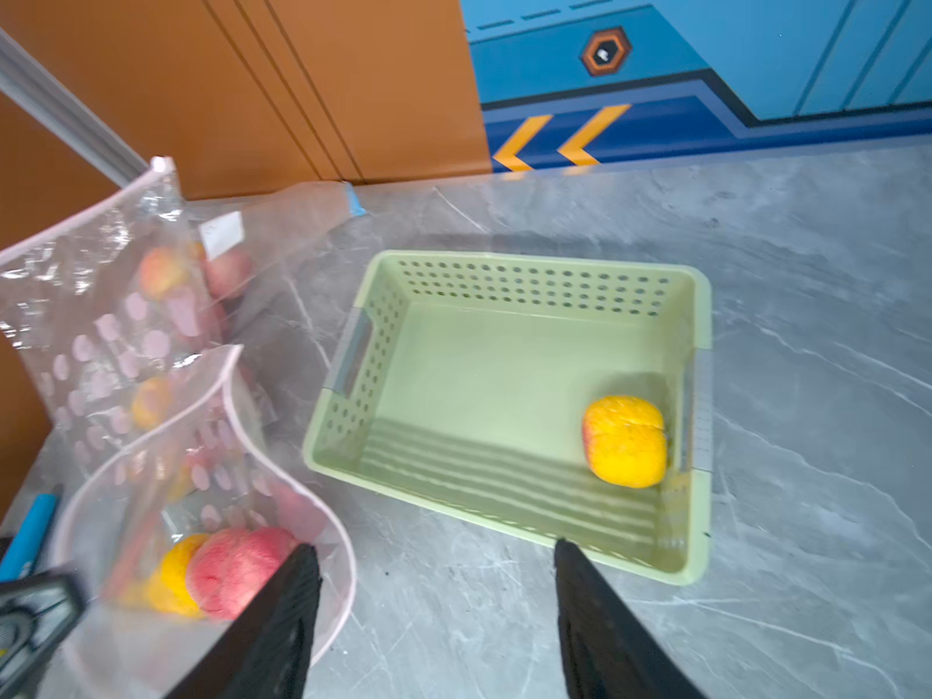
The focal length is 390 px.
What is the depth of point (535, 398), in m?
0.376
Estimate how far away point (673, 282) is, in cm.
31.8
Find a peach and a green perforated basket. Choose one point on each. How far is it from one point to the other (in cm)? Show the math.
Peach: at (624, 442), depth ≈ 29.4 cm
Green perforated basket: at (697, 316), depth ≈ 28.6 cm
Difference across the image ≈ 10.1 cm
Depth difference = 29.4 - 28.6 = 0.8 cm
Total distance = √(difference across the image² + depth difference²) = √(10.1² + 0.8²) = 10.1 cm
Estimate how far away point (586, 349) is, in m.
0.379
